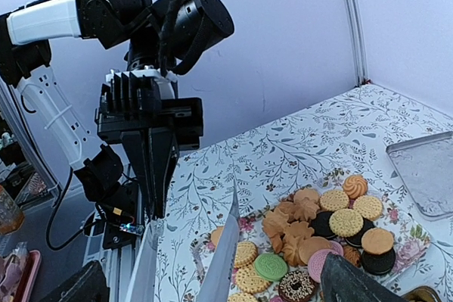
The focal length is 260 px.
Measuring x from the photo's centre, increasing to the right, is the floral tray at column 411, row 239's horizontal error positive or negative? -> positive
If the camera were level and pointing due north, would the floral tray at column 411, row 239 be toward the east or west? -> east
